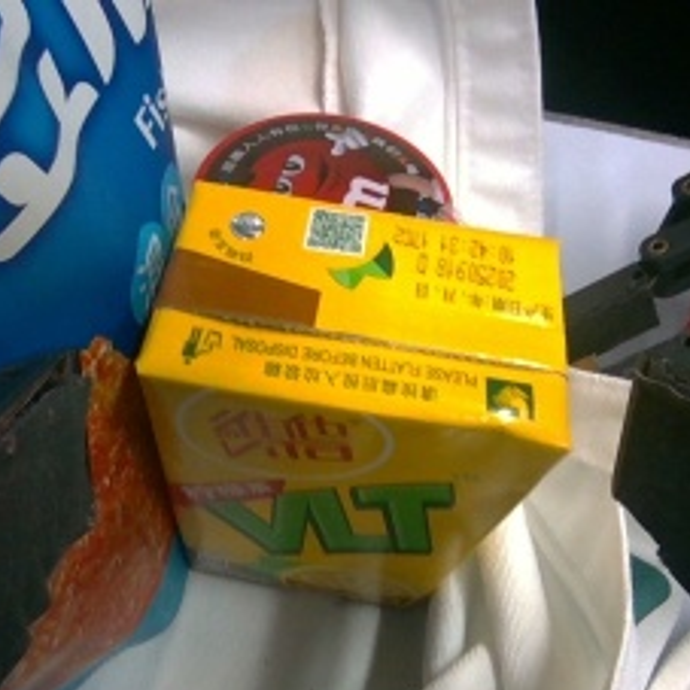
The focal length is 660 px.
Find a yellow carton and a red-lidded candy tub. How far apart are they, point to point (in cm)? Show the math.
Yellow carton: at (354, 411), depth ≈ 9.4 cm
Red-lidded candy tub: at (326, 150), depth ≈ 16.7 cm
Offset in the image plane ≈ 6.1 cm
Depth offset = 16.7 - 9.4 = 7.3 cm
Distance = √(offset in the image plane² + depth offset²) = √(6.1² + 7.3²) = 9.5 cm
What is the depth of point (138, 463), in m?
0.119
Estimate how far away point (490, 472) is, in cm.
10.3
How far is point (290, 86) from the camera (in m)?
0.205
